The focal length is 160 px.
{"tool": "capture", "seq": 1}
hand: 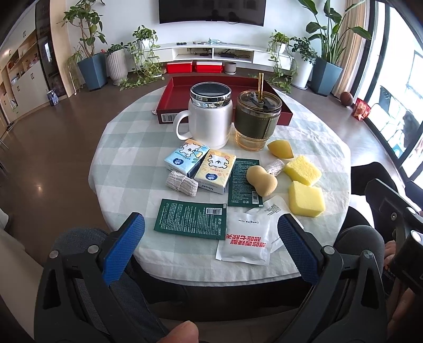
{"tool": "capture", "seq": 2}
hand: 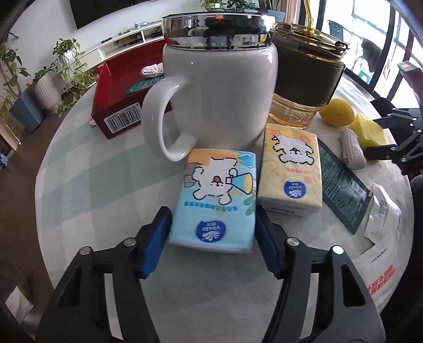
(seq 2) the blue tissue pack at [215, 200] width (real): 5.1 centimetres
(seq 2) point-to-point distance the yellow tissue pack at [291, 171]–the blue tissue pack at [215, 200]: 6.0 centimetres
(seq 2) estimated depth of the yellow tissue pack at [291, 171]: 11.0 centimetres
